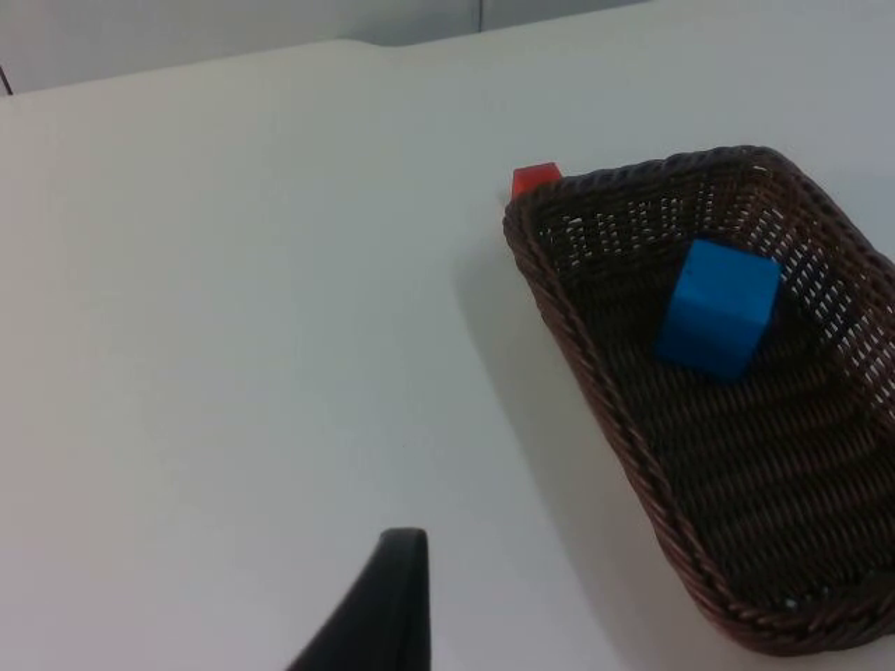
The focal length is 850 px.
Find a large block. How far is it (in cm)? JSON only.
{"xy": [716, 309], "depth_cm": 45.4}
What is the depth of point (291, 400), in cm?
49.0
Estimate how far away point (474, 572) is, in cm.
42.3
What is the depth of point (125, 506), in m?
0.445
